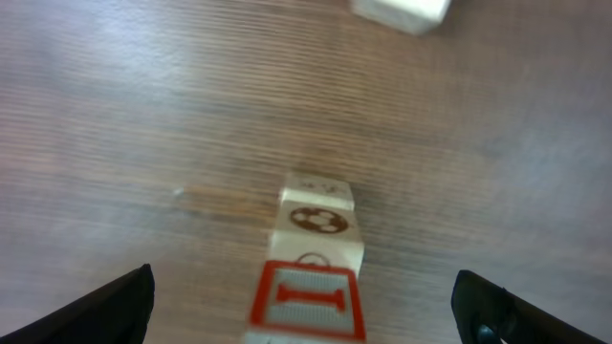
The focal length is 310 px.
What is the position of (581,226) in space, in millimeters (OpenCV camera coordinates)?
(143, 29, 158)

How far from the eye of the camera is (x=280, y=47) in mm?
141

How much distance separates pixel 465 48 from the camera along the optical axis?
5.42 inches

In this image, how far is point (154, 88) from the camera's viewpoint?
14.8cm

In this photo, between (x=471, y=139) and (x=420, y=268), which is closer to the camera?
(x=471, y=139)

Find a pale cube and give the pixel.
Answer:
(402, 10)

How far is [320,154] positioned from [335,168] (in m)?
0.010

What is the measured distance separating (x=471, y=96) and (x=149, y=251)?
18.5 cm

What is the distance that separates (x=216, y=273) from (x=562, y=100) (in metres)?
0.194

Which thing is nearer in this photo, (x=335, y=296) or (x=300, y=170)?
(x=335, y=296)

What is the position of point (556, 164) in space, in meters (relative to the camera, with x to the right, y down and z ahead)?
(0.124, -0.003, 0.150)

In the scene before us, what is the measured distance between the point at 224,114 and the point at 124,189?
2.70 inches

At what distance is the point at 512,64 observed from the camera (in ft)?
0.454

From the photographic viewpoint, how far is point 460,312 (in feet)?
0.295

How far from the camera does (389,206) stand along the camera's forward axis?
16.0 centimetres

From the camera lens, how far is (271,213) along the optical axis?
0.163m

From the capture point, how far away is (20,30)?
0.144 metres

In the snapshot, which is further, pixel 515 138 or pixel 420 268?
pixel 420 268
